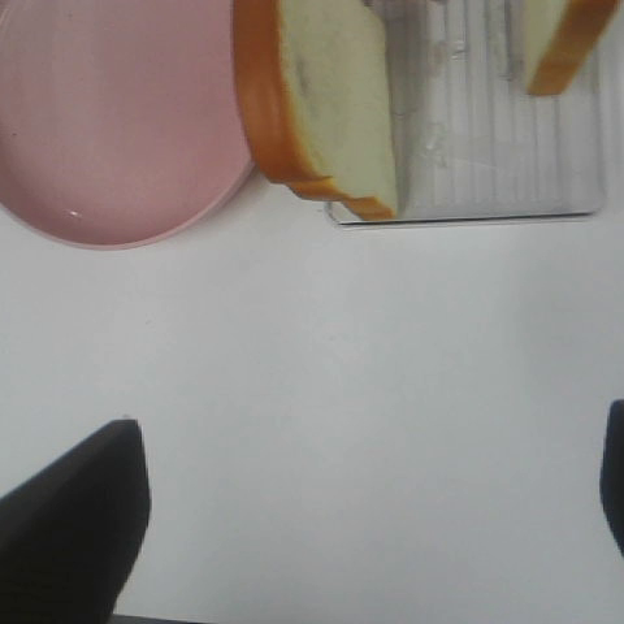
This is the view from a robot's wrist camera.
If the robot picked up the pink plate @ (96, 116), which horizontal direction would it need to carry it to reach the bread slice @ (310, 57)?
Right.
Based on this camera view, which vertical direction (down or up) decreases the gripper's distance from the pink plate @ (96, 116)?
Up.
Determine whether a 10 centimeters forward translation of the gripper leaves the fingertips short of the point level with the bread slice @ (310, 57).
Yes.
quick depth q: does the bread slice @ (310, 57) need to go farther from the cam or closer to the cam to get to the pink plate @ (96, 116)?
Farther.
